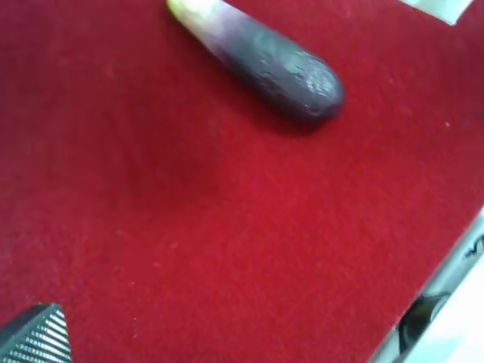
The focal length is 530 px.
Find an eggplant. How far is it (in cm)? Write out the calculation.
Pixel: (273, 65)
Edges: (238, 75), (271, 29)
Apparent span = √((271 - 238)² + (75 - 29)²) = 57 px
Real span ≈ 3.8 cm
Depth = focal length · real span / apparent span = 530 · 3.8 / 57 = 35.3 cm
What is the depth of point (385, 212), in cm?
38.4
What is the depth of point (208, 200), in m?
0.373
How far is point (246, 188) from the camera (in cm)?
37.7
